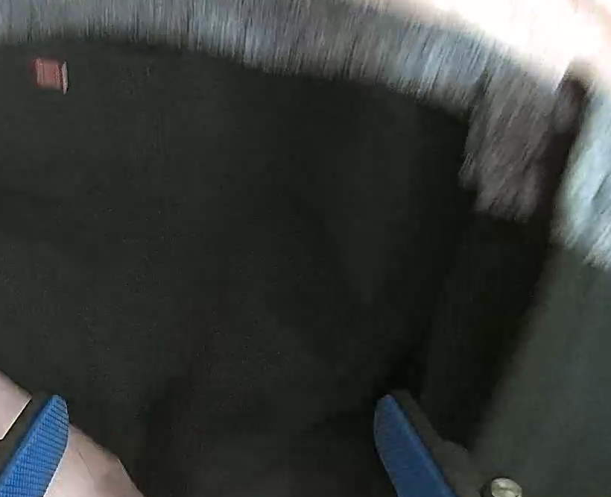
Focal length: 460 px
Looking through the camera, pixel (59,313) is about 5.0 in away.
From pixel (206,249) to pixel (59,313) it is 2.0 in.
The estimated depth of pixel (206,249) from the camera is 5.2 in.
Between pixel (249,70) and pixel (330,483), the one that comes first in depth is pixel (330,483).
